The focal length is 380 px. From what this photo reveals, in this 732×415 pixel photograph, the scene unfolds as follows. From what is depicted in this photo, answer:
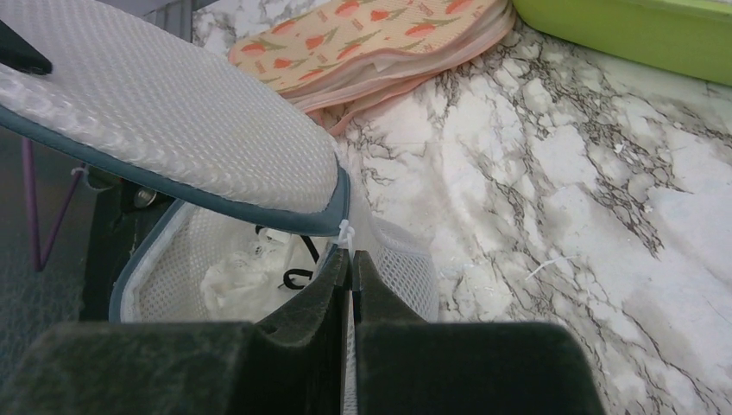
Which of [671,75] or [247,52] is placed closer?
[671,75]

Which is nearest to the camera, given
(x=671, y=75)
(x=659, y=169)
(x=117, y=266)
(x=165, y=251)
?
(x=165, y=251)

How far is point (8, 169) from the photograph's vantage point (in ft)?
1.75

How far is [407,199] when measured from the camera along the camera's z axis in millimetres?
333

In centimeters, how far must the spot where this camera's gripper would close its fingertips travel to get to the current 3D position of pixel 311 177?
3.7

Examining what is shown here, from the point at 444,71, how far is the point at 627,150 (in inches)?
7.17

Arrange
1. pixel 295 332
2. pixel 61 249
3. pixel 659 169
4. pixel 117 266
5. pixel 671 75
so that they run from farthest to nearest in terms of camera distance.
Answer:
pixel 61 249 > pixel 117 266 > pixel 671 75 > pixel 659 169 > pixel 295 332

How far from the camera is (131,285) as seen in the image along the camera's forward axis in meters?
0.23

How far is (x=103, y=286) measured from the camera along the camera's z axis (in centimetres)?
38.4

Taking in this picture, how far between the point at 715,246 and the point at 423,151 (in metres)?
0.22

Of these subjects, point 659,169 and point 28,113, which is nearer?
point 28,113

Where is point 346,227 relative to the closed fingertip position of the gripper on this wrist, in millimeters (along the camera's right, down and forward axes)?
(-2, -11, 5)

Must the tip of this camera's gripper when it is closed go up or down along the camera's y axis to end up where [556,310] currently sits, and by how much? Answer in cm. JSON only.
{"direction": "down", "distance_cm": 5.2}

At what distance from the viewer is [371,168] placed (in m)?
0.36

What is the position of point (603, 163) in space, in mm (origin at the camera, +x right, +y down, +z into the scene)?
(188, -37, 297)

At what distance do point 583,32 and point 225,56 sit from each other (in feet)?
1.40

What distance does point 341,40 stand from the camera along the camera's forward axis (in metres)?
0.41

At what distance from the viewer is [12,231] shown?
0.47 meters

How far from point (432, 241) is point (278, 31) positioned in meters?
0.33

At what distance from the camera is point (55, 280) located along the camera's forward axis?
409 mm

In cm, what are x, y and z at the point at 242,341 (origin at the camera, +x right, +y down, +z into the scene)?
(-1.1, 1.2, 3.3)

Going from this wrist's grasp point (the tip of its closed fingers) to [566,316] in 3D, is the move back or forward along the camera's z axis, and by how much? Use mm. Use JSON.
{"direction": "forward", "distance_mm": 109}

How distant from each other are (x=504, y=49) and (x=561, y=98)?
3.25 inches

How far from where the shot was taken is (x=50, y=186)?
48.6cm

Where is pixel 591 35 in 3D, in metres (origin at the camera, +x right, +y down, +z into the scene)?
(0.194, -0.153, 0.323)

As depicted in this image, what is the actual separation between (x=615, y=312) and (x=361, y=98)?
288mm
